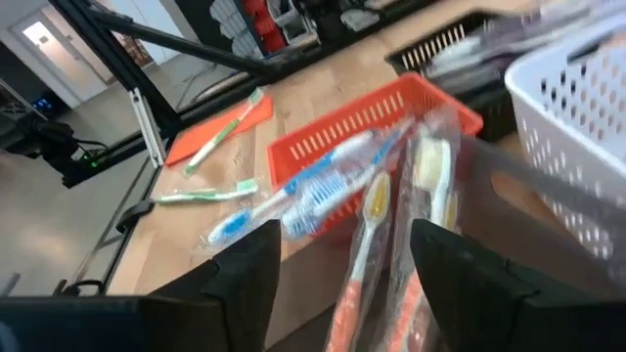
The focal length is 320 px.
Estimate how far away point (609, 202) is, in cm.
11.5
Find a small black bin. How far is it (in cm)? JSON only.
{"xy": [487, 102], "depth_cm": 22.7}
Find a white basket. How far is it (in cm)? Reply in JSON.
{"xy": [568, 94], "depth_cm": 19.2}
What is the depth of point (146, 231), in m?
0.402
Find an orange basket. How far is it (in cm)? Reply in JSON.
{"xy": [409, 94], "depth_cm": 29.0}
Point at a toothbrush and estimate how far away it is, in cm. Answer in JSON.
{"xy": [255, 98], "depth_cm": 52.7}
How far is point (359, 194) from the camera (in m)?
0.184
